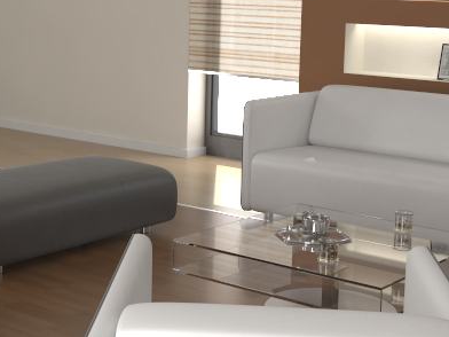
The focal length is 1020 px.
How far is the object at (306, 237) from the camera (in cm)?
406.0
